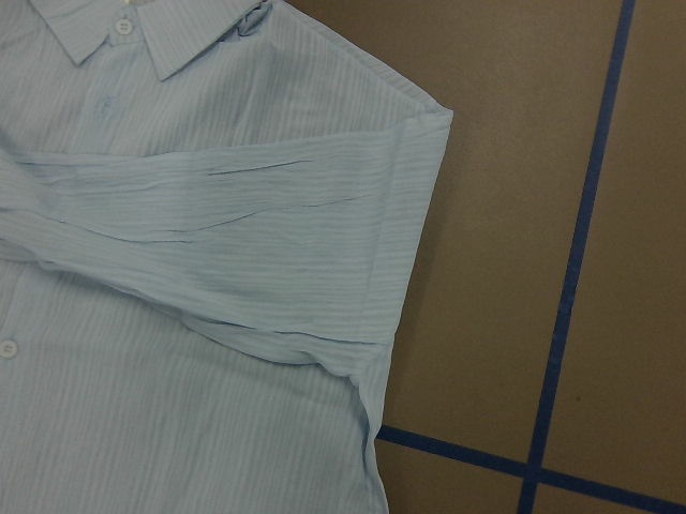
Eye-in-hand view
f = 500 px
1. Checking: how far is the spot at (232, 459) from my camera right now?
(A) 1354 mm (B) 675 mm (C) 168 mm (D) 337 mm
(D) 337 mm
2. What's the distance to the spot at (312, 64) from the camera position?
(A) 224 mm (B) 384 mm (C) 131 mm
(B) 384 mm
3. In this picture, how far from the camera is the spot at (366, 107)?
(A) 379 mm (B) 96 mm (C) 48 mm (D) 191 mm
(A) 379 mm
4. How far from the camera would you say the spot at (51, 217) is?
(A) 505 mm (B) 341 mm (C) 231 mm
(B) 341 mm
5. Does the spot at (271, 208) fall at a range of less than 200 mm from the camera?
(A) Yes (B) No
(B) No
6. Let me know the depth of the spot at (414, 144).
(A) 358 mm (B) 1172 mm (C) 648 mm
(A) 358 mm
7. For this image, determine the depth of the spot at (218, 274).
(A) 356 mm (B) 558 mm
(A) 356 mm
8. From the spot at (312, 64), how far is the spot at (232, 459)?
(A) 205 mm (B) 425 mm (C) 295 mm (D) 612 mm
(C) 295 mm
